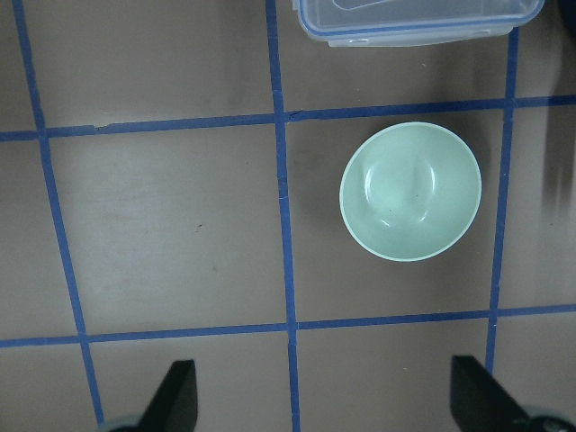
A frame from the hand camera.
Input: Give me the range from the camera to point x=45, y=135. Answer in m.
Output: The camera's distance to point x=45, y=135 comes out to 0.429 metres.
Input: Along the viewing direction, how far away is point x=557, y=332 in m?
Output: From where the picture was taken, point x=557, y=332 is about 0.500 metres away.
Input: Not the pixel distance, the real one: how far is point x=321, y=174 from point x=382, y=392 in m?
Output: A straight line from point x=321, y=174 to point x=382, y=392 would be 0.284 metres long.
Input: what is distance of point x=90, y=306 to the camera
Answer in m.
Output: Relative to the camera, point x=90, y=306 sits at a depth of 0.479 metres.
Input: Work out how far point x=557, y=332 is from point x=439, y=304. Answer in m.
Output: The distance separating point x=557, y=332 and point x=439, y=304 is roughly 0.152 metres.
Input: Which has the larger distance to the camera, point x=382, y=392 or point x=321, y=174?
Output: In terms of distance to the camera, between point x=382, y=392 and point x=321, y=174 the larger belongs to point x=382, y=392.
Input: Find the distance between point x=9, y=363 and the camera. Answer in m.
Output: The camera's distance to point x=9, y=363 comes out to 0.496 metres.
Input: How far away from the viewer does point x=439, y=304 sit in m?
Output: The z-distance from the camera to point x=439, y=304 is 0.488 metres.
